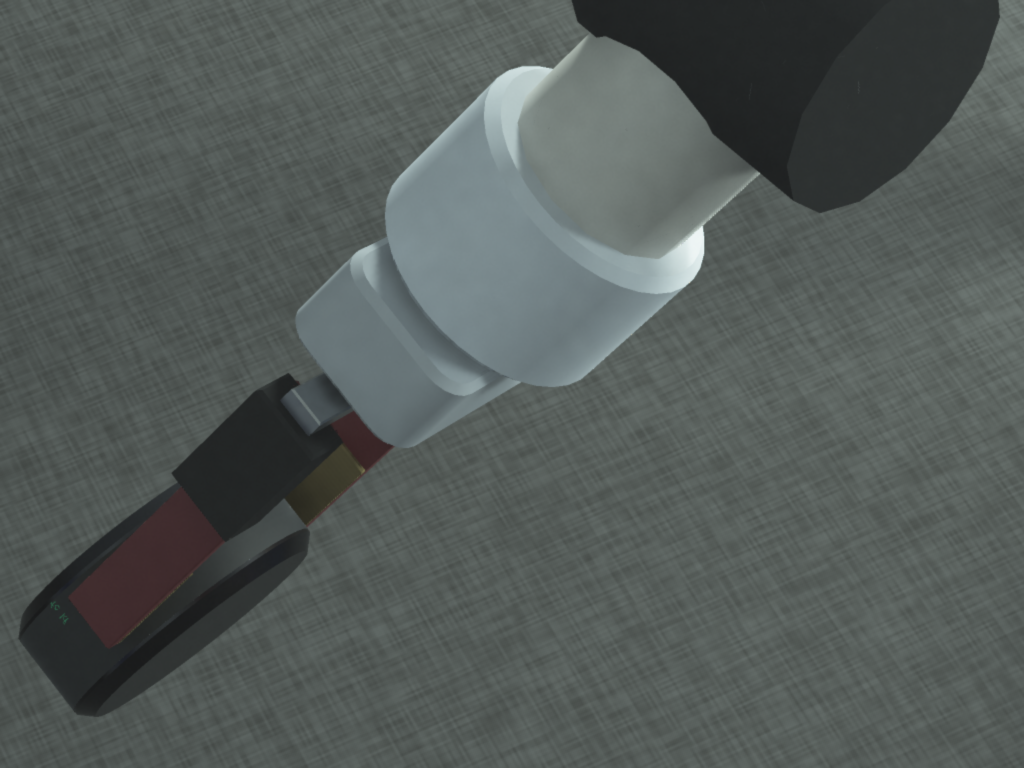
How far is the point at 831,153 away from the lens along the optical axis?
2.607 ft

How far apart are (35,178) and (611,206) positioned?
0.584 m

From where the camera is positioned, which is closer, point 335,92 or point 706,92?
point 706,92

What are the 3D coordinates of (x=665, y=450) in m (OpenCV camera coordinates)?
(0.059, 0.025, 1.283)

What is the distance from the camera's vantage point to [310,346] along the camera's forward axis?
86.1 cm

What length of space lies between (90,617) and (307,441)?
0.345ft

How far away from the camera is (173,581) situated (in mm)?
902

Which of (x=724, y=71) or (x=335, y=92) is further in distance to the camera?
(x=335, y=92)

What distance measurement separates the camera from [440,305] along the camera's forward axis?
848 millimetres

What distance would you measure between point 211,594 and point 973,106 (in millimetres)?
558

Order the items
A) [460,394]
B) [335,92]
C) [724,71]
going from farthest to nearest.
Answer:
[335,92] → [460,394] → [724,71]

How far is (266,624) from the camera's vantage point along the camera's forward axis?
1239 millimetres

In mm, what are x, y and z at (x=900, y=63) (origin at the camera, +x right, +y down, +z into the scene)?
(91, -75, 790)

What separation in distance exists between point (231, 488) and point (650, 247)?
12.6 centimetres

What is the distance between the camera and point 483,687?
122.1 cm

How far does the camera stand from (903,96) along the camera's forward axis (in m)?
0.802

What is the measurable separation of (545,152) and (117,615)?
18.7 centimetres

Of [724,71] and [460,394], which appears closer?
[724,71]

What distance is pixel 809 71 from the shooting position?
0.770 metres

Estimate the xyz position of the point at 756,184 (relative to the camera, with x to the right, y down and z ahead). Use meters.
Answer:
(0.099, -0.081, 1.361)

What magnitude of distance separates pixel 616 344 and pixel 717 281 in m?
0.472

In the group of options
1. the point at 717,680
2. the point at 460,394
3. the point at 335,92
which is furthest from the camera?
the point at 335,92

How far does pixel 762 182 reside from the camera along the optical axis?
136.2 cm
